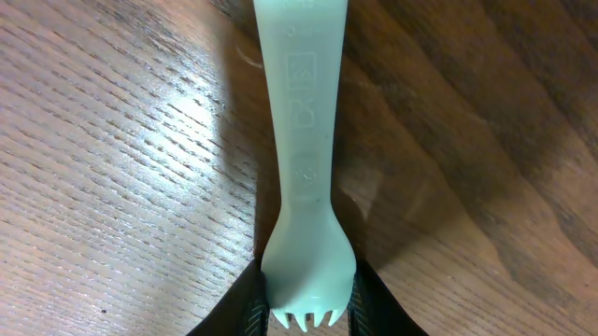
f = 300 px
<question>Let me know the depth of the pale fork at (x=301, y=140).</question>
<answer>Approximately 0.070 m.</answer>
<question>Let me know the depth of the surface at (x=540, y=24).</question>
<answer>Approximately 0.061 m.</answer>
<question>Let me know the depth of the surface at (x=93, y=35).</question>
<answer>Approximately 0.062 m.</answer>
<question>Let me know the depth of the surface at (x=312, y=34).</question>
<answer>Approximately 0.059 m.</answer>
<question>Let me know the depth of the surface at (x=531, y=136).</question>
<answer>Approximately 0.073 m.</answer>
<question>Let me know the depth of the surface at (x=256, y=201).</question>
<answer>Approximately 0.083 m.</answer>
